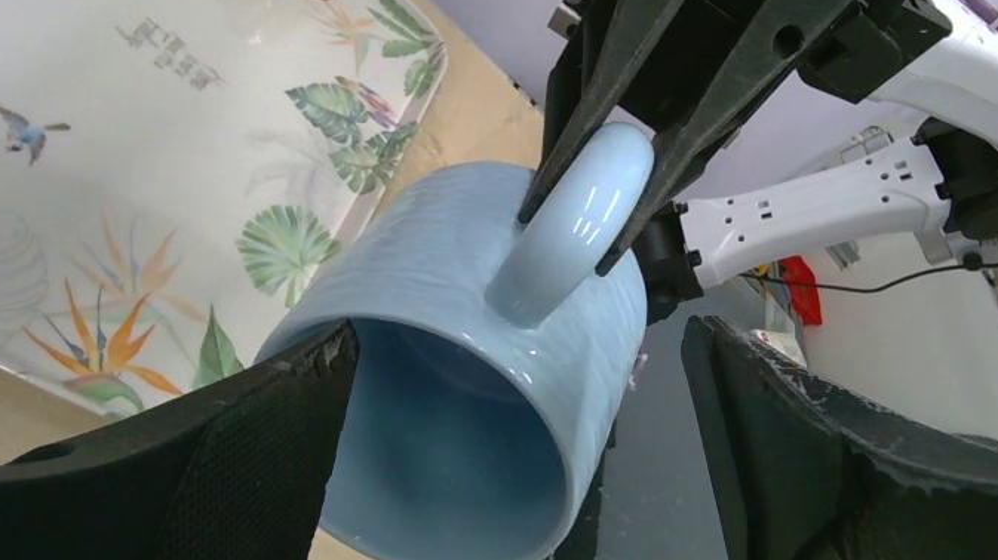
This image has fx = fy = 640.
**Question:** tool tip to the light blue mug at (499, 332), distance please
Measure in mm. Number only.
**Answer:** 13

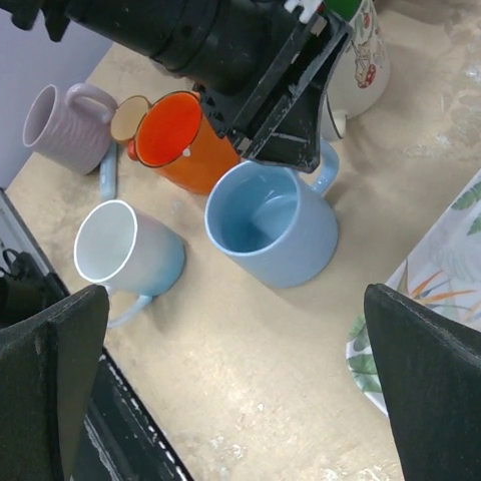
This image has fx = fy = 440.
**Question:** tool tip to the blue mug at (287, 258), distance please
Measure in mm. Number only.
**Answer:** 217

